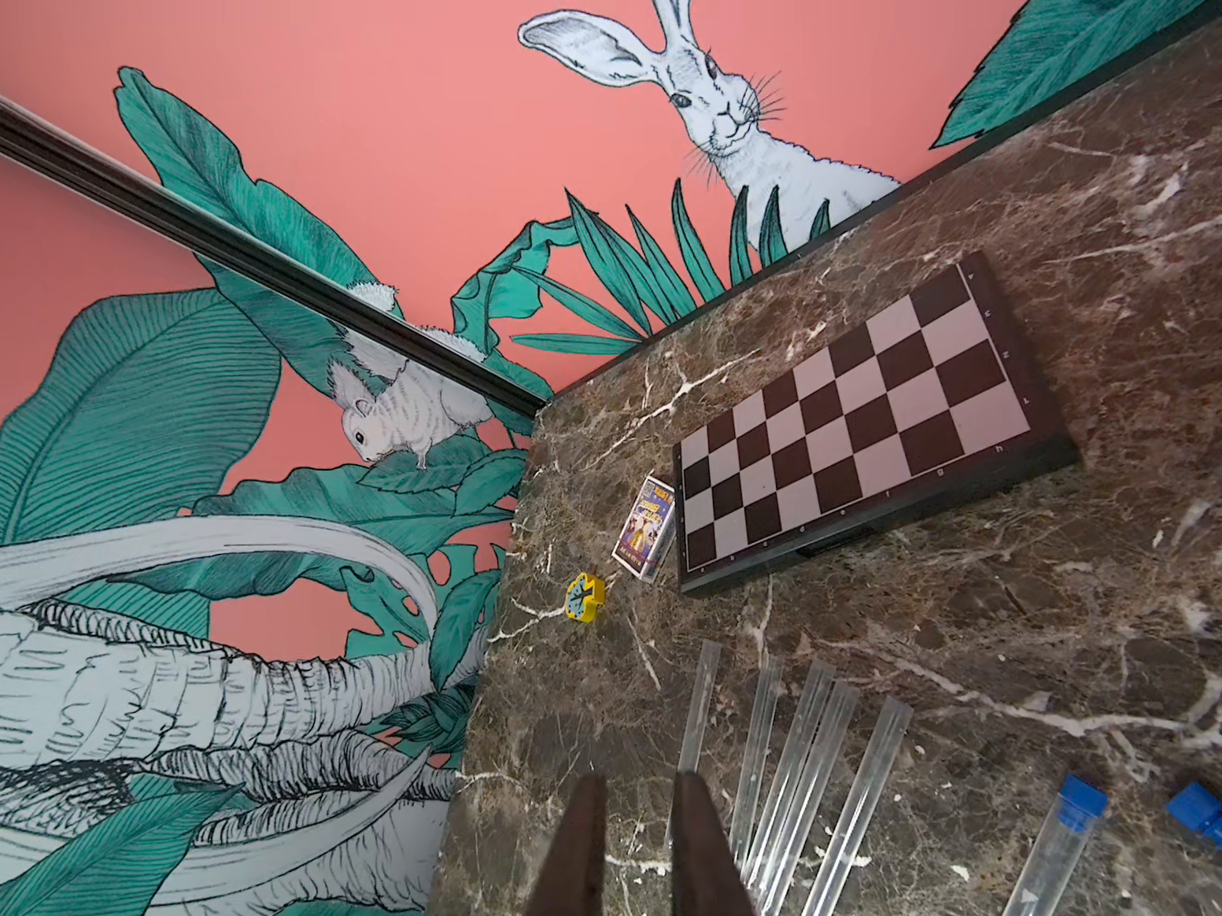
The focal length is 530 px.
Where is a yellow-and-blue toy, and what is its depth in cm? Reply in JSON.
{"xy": [588, 592], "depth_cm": 57.8}
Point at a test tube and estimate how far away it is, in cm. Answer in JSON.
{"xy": [1076, 811], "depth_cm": 23.9}
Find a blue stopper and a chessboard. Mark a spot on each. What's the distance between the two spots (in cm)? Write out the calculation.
Blue stopper: pixel (1197, 808), depth ≈ 21.4 cm
Chessboard: pixel (913, 418), depth ≈ 34.1 cm
Gap across the image ≈ 17.0 cm
Depth gap = 34.1 - 21.4 = 12.7 cm
Distance = sqrt(gap across the image^2 + depth gap^2) = sqrt(17.0^2 + 12.7^2) = 21.2 cm
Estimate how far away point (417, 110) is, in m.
0.490
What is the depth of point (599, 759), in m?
0.502
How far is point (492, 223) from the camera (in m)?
0.591
